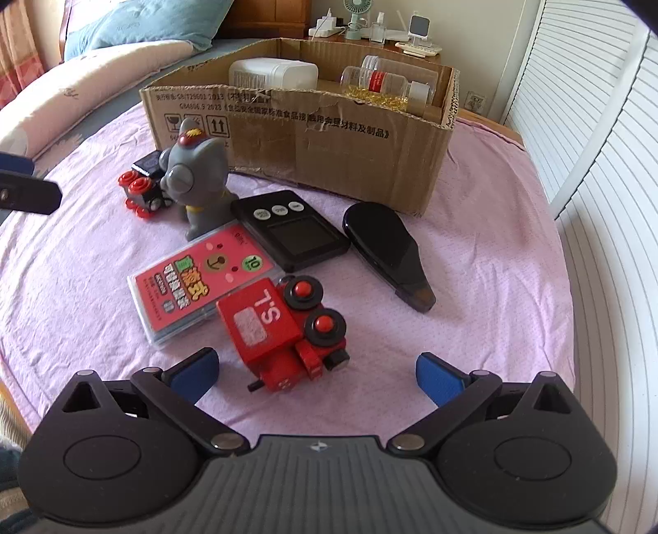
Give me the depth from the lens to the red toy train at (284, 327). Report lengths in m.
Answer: 0.132
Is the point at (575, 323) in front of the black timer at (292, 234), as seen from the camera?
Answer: nope
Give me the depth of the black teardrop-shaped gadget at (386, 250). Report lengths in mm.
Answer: 182
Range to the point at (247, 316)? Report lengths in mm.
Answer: 134
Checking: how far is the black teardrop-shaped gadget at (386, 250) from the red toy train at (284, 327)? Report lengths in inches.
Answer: 3.3
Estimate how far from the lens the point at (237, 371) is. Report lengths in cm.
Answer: 14.6
